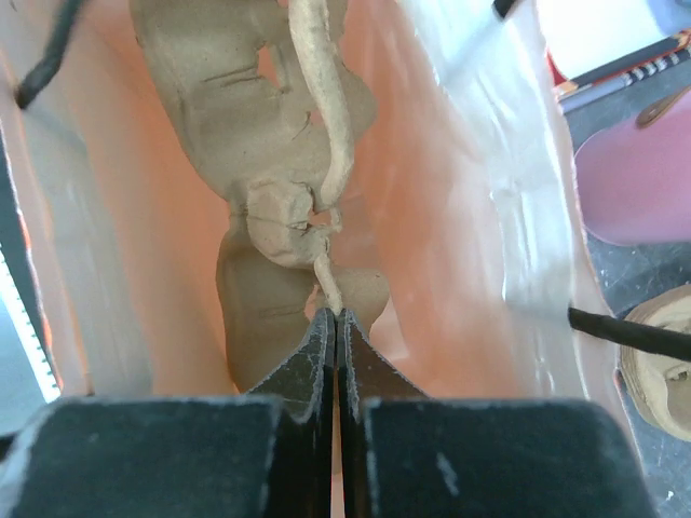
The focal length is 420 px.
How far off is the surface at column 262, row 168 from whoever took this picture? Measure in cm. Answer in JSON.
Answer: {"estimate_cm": 17.3}
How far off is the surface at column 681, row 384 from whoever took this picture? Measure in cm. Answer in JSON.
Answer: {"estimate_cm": 33.7}
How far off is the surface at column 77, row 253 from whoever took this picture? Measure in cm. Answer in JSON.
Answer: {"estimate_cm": 10.8}
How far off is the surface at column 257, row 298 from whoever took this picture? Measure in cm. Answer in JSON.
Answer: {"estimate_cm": 19.5}
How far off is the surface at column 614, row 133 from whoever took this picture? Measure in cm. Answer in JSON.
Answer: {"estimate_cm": 32.1}
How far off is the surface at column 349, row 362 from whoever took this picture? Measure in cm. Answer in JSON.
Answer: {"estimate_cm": 9.7}
